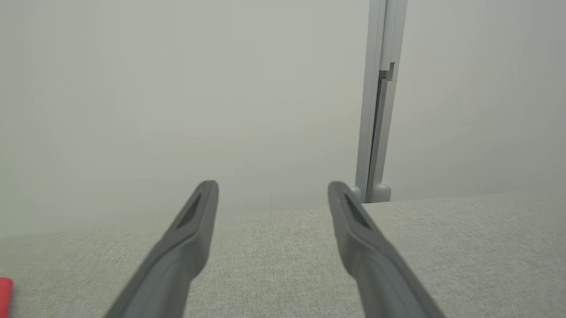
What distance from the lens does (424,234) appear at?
276 mm

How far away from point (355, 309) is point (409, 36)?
521mm

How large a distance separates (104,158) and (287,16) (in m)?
0.456

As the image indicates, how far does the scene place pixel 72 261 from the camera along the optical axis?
0.271m

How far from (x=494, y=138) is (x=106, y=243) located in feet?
2.482

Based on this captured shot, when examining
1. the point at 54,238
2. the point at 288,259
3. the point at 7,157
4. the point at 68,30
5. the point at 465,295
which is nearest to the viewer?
the point at 465,295

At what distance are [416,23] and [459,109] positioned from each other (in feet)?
0.674

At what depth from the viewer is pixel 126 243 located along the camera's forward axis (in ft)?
0.970

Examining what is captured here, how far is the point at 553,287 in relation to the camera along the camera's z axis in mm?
205

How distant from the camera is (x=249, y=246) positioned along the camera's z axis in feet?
0.906

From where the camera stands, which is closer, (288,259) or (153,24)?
(288,259)

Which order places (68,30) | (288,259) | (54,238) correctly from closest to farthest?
(288,259) < (54,238) < (68,30)

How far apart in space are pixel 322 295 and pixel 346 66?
1.491 feet

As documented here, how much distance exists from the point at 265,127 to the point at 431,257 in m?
0.409

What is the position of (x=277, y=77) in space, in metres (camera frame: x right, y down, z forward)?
(-0.011, -0.155, 0.554)

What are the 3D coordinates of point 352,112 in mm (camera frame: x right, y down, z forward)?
(141, -95, 593)

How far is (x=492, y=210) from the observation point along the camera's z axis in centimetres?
31.1

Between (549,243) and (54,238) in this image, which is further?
(54,238)

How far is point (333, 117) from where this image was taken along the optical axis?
0.592 meters

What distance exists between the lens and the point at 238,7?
50.5cm

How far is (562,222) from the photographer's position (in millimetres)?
284

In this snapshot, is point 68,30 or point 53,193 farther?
point 53,193

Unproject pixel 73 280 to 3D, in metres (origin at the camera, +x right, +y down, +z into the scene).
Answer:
(-0.184, 0.107, 0.242)
